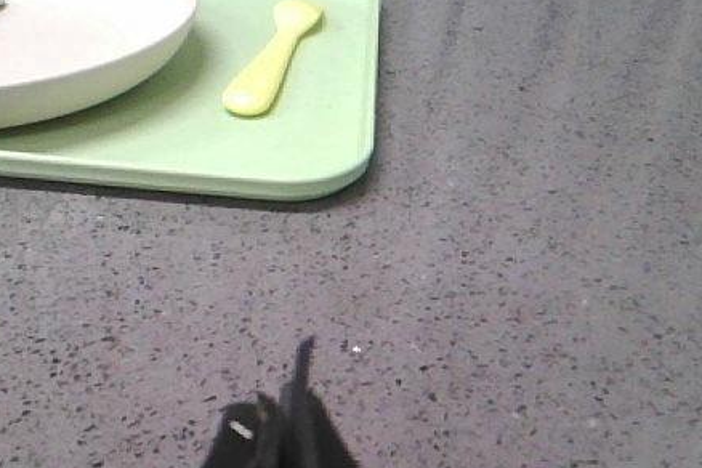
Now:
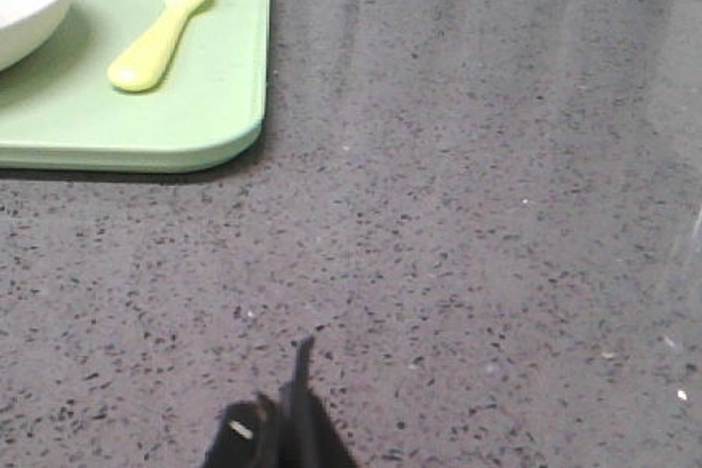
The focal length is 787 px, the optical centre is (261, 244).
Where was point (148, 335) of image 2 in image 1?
[261, 363]
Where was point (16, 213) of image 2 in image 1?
[139, 233]
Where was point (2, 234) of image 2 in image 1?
[127, 253]
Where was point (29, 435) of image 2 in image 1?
[155, 450]
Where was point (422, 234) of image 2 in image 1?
[526, 279]
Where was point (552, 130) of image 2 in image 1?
[662, 176]
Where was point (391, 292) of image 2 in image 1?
[495, 337]
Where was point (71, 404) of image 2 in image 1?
[192, 424]
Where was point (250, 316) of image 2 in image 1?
[357, 351]
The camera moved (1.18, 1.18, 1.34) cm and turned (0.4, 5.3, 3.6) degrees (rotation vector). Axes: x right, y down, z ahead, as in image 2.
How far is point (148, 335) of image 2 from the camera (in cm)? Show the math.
Match in image 1: (261, 363)
Lens distortion: small
With the camera's turn undone = (261, 363) rotated by (-0.4, -5.3, -3.6) degrees = (196, 371)
Parallax in x = 196 - 148 = 48 px
Pixels from centre = 196 - 261 = -65 px
Depth = (focal length * move right - pixels from centre * move ahead) / parallax = (787 * 1.18 - (-65) * 1.34) / 48 = (928.66 - (-87.1)) / 48 = 1015.76 / 48 = 21.2 cm
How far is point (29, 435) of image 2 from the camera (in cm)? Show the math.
Match in image 1: (155, 450)
Lens distortion: small
With the camera's turn undone = (155, 450) rotated by (-0.4, -5.3, -3.6) degrees = (93, 468)
Parallax in x = 93 - 29 = 64 px
Pixels from centre = 93 - 261 = -168 px
Depth = (focal length * move right - pixels from centre * move ahead) / parallax = (787 * 1.18 - (-168) * 1.34) / 64 = (928.66 - (-225.12)) / 64 = 1153.78 / 64 = 18.0 cm
